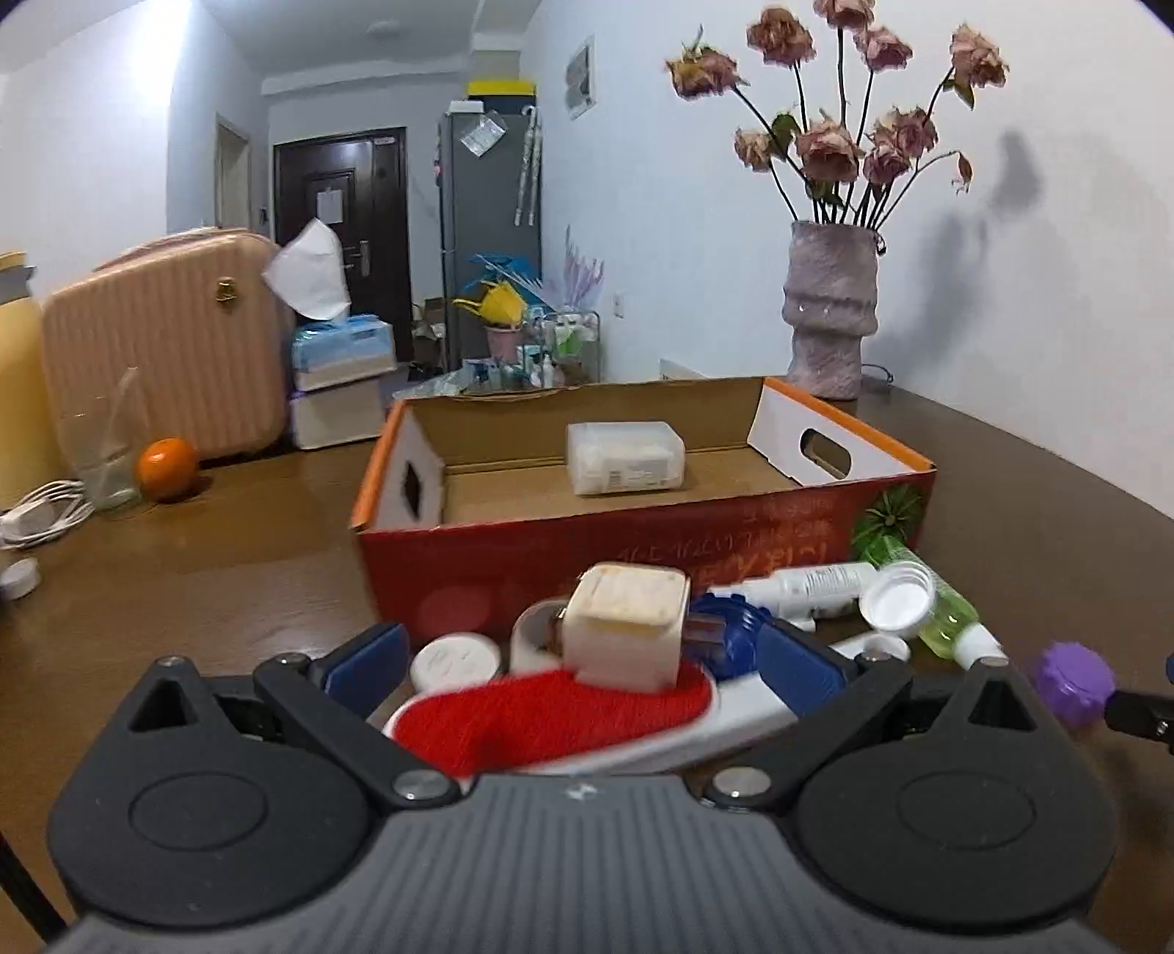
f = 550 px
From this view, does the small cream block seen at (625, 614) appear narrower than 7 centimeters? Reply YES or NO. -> YES
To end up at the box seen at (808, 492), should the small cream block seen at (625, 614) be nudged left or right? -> Right
